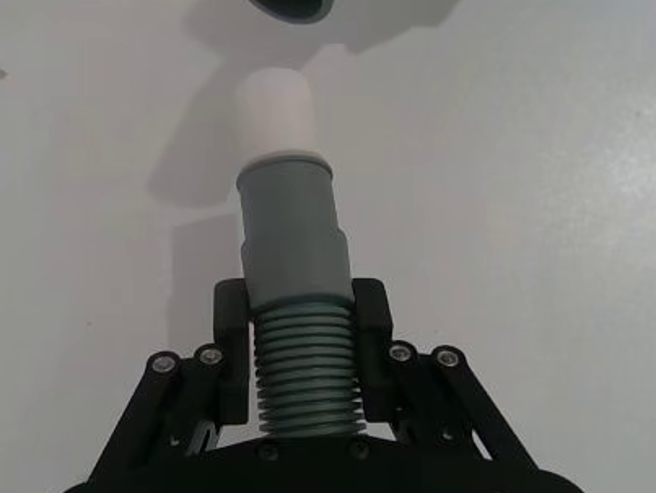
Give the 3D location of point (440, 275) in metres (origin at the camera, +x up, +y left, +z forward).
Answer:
(-0.009, -0.036, 0.213)

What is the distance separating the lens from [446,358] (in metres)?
0.145

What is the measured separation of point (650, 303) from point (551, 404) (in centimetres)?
5.0

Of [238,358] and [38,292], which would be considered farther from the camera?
[38,292]

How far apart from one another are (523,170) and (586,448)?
93 mm

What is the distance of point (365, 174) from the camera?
0.734 ft

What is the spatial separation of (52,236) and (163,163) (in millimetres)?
44

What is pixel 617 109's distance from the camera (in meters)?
0.243

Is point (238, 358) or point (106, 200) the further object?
point (106, 200)

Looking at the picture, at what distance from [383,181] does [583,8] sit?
0.372 ft

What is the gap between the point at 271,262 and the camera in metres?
0.151

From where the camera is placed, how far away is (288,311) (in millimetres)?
149

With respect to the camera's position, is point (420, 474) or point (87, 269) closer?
point (420, 474)

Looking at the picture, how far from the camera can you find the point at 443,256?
0.707ft

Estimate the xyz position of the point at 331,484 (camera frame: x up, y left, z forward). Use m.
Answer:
(-0.038, 0.000, 0.104)

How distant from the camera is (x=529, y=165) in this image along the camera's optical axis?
23.1cm

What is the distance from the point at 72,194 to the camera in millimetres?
210

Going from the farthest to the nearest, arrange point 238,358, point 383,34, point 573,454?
point 383,34 > point 573,454 > point 238,358

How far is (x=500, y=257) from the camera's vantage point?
21.7cm

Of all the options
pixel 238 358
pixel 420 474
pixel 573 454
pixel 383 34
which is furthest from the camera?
pixel 383 34

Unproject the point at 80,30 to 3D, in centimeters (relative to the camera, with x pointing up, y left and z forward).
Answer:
(8.2, 9.4, 23.4)

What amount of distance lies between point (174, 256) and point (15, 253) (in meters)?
0.052

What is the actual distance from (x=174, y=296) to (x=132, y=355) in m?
0.022
